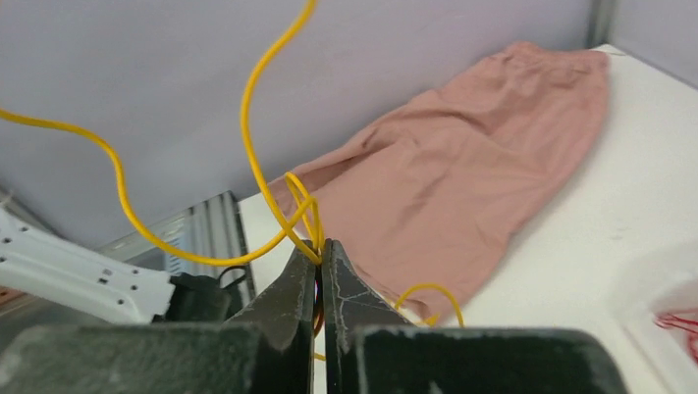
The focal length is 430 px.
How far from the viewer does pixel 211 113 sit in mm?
657

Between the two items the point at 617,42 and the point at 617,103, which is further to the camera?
the point at 617,42

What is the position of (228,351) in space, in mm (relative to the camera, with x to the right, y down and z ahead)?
(-10, 12, 33)

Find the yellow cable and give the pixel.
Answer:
(248, 91)

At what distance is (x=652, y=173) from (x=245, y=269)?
566 mm

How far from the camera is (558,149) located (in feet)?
1.996

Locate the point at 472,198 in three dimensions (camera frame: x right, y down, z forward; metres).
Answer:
(0.168, 0.002, 0.592)

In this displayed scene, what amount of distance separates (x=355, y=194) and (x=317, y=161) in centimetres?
8.6

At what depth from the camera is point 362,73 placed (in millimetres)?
696

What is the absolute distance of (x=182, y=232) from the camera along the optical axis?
0.721m

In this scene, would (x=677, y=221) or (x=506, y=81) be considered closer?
(x=677, y=221)

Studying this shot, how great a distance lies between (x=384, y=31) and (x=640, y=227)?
0.437 meters

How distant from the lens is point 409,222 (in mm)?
601

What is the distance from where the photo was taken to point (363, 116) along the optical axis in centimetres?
75.2

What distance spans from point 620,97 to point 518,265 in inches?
13.48

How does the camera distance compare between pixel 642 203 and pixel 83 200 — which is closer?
pixel 642 203

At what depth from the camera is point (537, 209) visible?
549mm

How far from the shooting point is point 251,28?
0.593 metres
